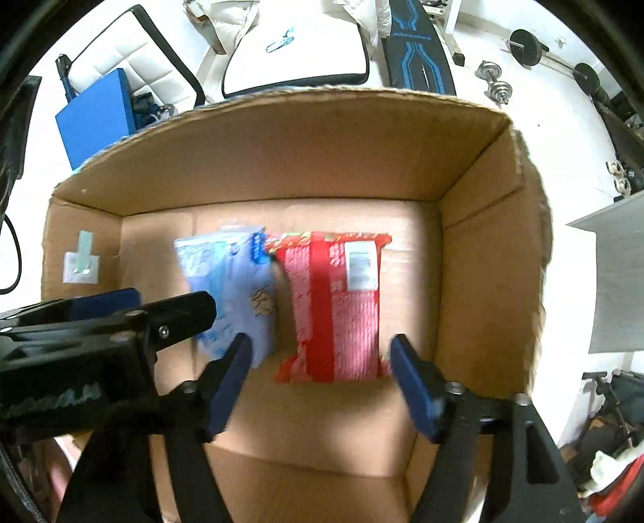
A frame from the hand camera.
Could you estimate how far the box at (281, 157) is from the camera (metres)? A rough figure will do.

0.12 meters

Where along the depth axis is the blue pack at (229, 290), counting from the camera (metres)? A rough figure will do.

0.15 meters

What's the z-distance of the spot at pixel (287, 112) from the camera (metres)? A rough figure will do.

0.08 meters

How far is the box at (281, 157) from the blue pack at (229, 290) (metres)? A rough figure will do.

0.08 meters

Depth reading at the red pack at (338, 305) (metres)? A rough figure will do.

0.16 meters

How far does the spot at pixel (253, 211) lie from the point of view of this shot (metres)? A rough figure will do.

0.19 meters

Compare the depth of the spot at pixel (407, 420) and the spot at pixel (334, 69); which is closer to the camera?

the spot at pixel (407, 420)

